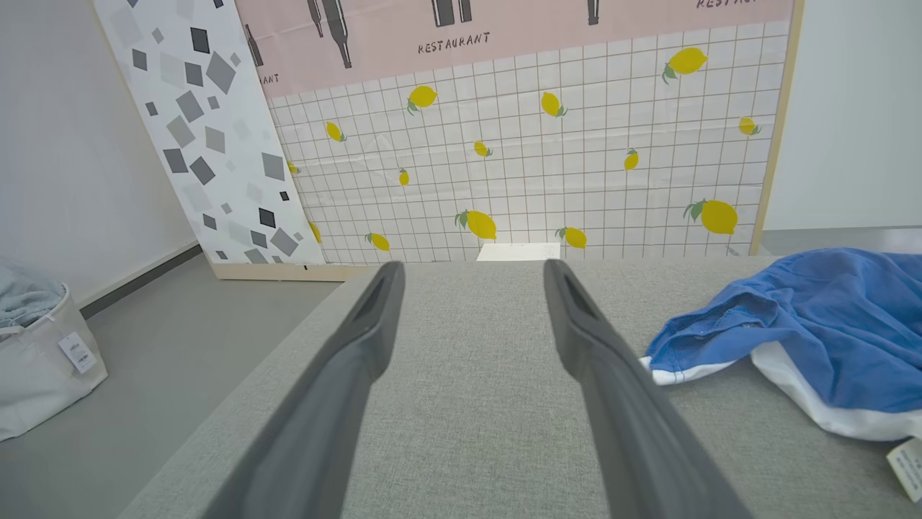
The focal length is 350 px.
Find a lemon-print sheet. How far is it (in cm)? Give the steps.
Location: (587, 146)
Edge pixels: (298, 186), (771, 137)
Apparent span = sqrt((771 - 298)**2 + (186 - 137)**2) = 476 px
Real span ~ 122.6 cm
Depth = focal length * real span / apparent span = 350 * 122.6 / 476 = 90.1 cm
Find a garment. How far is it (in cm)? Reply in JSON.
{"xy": [821, 314], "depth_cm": 25.1}
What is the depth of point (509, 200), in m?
0.952
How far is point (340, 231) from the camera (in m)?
1.148
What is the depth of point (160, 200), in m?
1.541
